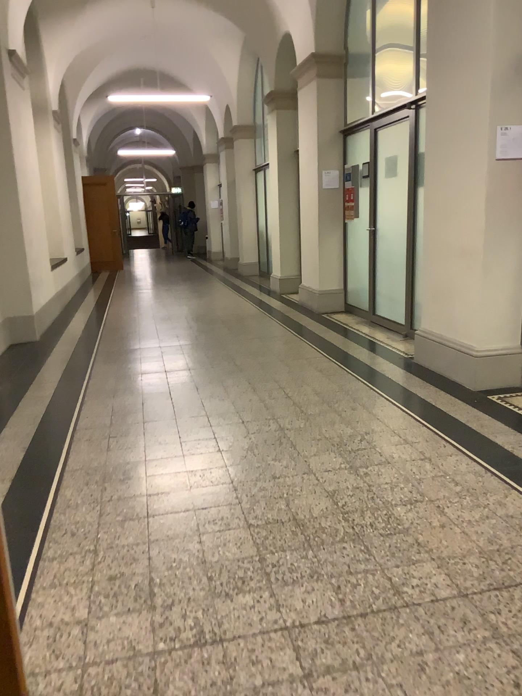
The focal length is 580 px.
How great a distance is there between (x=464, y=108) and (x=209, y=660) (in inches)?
142

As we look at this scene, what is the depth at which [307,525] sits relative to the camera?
2342 mm

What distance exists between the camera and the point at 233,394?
162 inches

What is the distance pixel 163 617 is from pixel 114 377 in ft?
9.59

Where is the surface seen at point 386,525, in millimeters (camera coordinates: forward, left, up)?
(2309, -505, -738)

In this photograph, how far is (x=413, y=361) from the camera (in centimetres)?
472

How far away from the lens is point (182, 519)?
2.42 metres

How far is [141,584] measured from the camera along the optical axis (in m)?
1.99

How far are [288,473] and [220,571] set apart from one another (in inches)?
32.9

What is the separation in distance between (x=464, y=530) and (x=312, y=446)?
105 cm

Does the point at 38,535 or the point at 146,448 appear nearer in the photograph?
the point at 38,535

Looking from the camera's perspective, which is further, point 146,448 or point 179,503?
point 146,448

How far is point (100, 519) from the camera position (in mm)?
2439

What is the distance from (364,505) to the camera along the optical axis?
2.47 metres

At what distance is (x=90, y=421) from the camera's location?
3643mm

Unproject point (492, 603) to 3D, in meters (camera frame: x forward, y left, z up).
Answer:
(1.83, -0.74, -0.83)

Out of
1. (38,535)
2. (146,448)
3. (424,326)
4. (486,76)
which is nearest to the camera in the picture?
(38,535)

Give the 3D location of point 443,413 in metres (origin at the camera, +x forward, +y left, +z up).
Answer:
(3.54, -1.13, -0.45)

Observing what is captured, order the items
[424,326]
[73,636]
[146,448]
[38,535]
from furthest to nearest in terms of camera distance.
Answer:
[424,326], [146,448], [38,535], [73,636]

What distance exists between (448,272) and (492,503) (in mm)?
2188

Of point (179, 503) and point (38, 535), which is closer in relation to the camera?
point (38, 535)

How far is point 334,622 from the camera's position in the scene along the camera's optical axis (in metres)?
1.77

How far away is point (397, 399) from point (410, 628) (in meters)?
2.21
